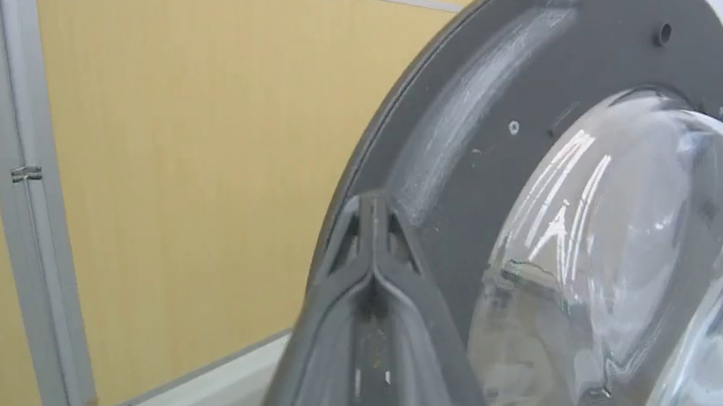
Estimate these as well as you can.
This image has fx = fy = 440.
How much greater is the camera distance to the spot at pixel (x=249, y=180) than to the washing machine door @ (x=528, y=114)?
1) 111 centimetres 2) 57 centimetres
=> 2
What's the z-distance of the spot at pixel (x=702, y=33) from the camera?
1) 44 centimetres 2) 29 centimetres
=> 2
In terms of distance from the camera, does the spot at pixel (x=158, y=282) exceed the spot at pixel (x=76, y=94)?
1) No 2) Yes
=> 2
Which of the two, the spot at pixel (x=621, y=176) or the spot at pixel (x=116, y=87), is further from the camera?
1) the spot at pixel (x=621, y=176) 2) the spot at pixel (x=116, y=87)
=> 2
